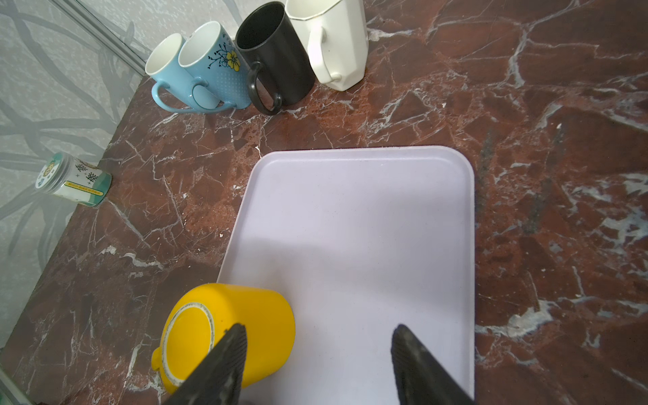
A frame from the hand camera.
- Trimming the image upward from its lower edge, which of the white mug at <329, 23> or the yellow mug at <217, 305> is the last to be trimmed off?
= the white mug
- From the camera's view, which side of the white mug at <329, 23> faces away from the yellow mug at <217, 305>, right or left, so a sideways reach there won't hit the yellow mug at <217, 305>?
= right
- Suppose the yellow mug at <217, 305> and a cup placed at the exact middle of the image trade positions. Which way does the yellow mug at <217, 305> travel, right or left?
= right
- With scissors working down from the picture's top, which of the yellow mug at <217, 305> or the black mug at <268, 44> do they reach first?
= the black mug
